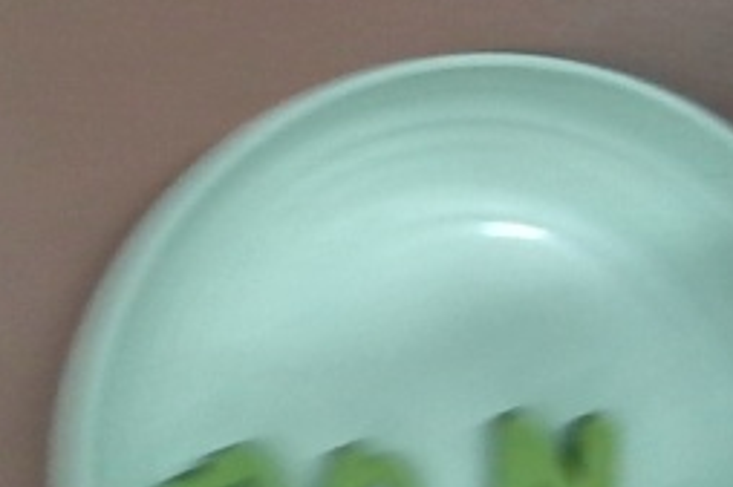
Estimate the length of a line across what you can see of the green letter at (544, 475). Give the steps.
Real size: about 3.0 cm
Endpoints: (496, 474), (614, 478)
Size in the image = sqrt((614 - 496)^2 + (478 - 474)^2) = 118 px
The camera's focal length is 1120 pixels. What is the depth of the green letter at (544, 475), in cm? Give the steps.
Depth = focal length * real size / size in the image = 1120 * 3.0 / 118 = 28.5 cm
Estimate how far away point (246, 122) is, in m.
0.282
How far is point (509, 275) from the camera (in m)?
0.281
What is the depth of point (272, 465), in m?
0.274
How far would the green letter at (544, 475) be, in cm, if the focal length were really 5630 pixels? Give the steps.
Depth = focal length * real size / size in the image = 5630 * 3.0 / 118 = 143.1 cm
